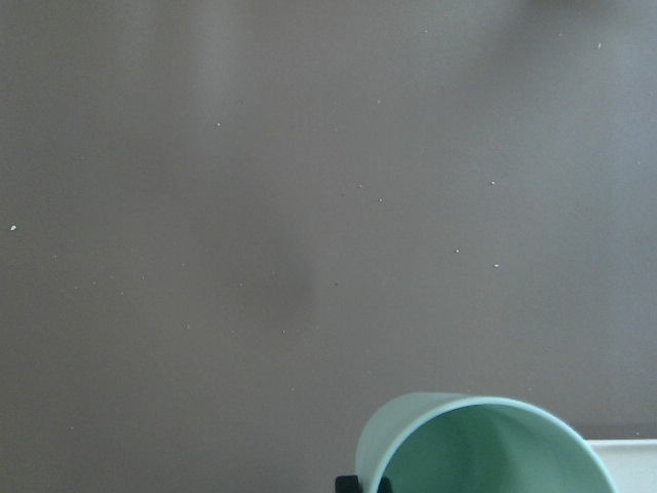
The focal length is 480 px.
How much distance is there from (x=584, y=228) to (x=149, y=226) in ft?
1.057

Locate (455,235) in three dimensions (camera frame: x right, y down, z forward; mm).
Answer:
(93, -10, 353)

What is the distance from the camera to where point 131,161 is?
1.077 ft

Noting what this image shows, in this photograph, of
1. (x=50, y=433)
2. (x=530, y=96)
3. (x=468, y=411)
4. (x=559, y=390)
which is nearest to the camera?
(x=468, y=411)

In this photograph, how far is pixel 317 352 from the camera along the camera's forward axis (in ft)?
1.086

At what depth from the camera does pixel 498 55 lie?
0.374 metres

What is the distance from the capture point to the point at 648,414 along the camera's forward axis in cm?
35.8

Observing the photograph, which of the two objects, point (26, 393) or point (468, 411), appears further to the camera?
point (26, 393)

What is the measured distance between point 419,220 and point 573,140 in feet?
0.469

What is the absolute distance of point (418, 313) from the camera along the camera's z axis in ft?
1.127

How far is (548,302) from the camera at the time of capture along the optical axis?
1.173 ft

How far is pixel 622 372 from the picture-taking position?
1.178 ft

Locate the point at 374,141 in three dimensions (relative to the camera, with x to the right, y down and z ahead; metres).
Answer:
(0.033, -0.080, 0.353)

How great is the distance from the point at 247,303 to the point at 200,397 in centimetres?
6.9

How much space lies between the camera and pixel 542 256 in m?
0.361

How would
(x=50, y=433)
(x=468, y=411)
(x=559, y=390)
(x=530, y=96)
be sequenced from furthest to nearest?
(x=530, y=96), (x=559, y=390), (x=50, y=433), (x=468, y=411)

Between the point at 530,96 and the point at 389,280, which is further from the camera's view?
the point at 530,96

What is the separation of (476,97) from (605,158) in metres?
0.114

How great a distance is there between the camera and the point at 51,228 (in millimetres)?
317

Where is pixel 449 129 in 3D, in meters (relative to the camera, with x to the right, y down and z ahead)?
(0.091, -0.090, 0.361)

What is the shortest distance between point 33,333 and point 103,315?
0.044m

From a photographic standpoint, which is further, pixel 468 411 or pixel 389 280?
pixel 389 280

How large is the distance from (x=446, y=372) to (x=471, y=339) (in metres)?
0.031
